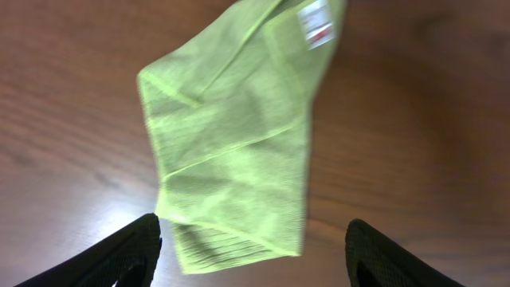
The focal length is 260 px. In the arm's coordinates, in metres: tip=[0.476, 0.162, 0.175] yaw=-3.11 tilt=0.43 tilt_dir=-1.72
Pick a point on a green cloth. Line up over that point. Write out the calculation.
Green cloth: pixel (227, 90)
Where the gripper would land: (239, 174)
Offset right in the image ≈ -0.013 m
Offset up in the image ≈ 0.088 m
Image right, in the arm's axes = (cos(yaw), sin(yaw)) = (cos(-3.11), sin(-3.11)) = (-1.000, -0.032)
Image up, in the arm's axes = (-sin(yaw), cos(yaw)) = (0.032, -1.000)
Move = offset right × image right + offset up × image up = -0.013 × (-1.000, -0.032) + 0.088 × (0.032, -1.000) = (0.016, -0.088) m
New position = tip + move = (0.476, 0.162) + (0.016, -0.088) = (0.492, 0.074) m
Length of the move = √(0.016² + (-0.088)²) = 0.089 m
Lined up already (within 0.02 m)? 0.089 ≥ 0.02, so no
